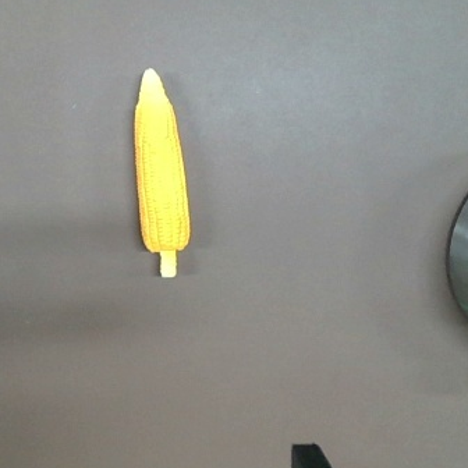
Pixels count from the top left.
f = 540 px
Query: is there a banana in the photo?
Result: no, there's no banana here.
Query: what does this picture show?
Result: a toy-like ear of corn lies on a plain grey-brown surface, with a dark round object partly visible at the right edge and a small black piece at the bottom.
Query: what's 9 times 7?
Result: it's 63
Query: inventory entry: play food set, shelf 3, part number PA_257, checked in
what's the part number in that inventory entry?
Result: the part number is PA_257.
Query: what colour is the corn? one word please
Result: yellow
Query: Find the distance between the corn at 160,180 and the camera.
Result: About 52.8 centimetres.
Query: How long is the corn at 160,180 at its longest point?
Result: About 21.1 centimetres.
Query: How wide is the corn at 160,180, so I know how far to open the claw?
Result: About 5.1 centimetres.
